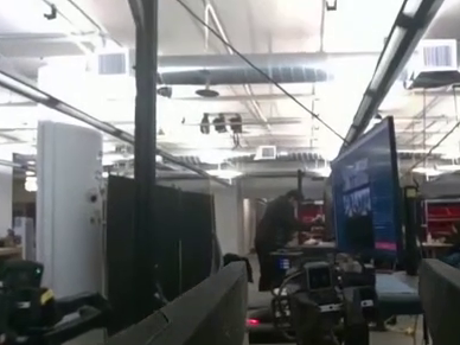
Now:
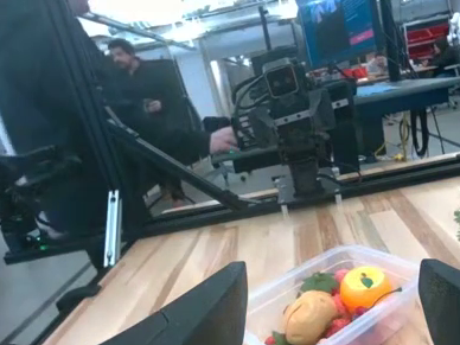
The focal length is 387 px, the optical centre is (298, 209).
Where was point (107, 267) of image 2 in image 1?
out of view
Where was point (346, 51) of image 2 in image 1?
[371, 251]
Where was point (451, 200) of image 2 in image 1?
out of view
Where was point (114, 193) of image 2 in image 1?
out of view
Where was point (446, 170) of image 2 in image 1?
out of view
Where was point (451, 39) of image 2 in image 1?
out of view
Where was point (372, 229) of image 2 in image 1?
out of view
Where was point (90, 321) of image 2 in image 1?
out of view
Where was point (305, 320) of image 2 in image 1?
out of view
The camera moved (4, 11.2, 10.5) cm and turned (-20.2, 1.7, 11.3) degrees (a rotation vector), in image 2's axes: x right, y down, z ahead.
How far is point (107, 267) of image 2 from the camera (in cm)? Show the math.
Match in image 1: out of view, so can't triangulate
Depth ≈ 67.3 cm
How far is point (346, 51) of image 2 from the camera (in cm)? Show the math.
Match in image 1: (371, 251)
Lens distortion: small
With the camera's turn undone = (371, 251) rotated by (20.2, -1.7, -11.3) degrees = (354, 99)
Disparity in y = 99 − 51 = 48 px
Pixels from centre = 99 − 209 = -110 px
Depth = (focal length × move down − pixels from centre × move ahead) / disparity = (387 × 11.2 − (-110) × 10.5) / 48 = (4334.4 − (-1155)) / 48 = 5489.4 / 48 = 114.4 cm
